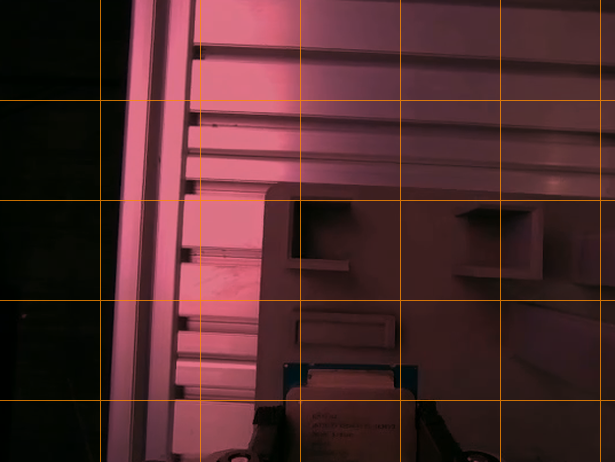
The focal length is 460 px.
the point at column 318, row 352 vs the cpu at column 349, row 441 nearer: cpu at column 349, row 441
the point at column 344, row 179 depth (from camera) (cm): 26.7
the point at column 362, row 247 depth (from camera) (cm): 25.7
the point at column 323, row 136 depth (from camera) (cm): 26.9
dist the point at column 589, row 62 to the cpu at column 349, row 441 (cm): 25.7
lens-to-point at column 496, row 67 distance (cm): 26.8
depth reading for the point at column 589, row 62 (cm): 26.5
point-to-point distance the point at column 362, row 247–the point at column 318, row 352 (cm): 6.4
